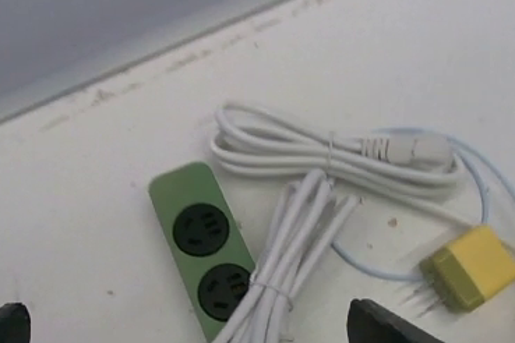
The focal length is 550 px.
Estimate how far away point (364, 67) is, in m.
0.422
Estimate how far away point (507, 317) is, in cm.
34.7
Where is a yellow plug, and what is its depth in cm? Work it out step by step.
Pixel: (472, 267)
Edge pixels: (436, 292), (504, 247)
Span in pixels = √((504 - 436)² + (292 - 247)²) = 82 px
Physical span ≈ 4.9 cm
Depth = focal length · physical span / span in pixels = 550 · 4.9 / 82 = 32.9 cm
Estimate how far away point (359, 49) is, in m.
0.429
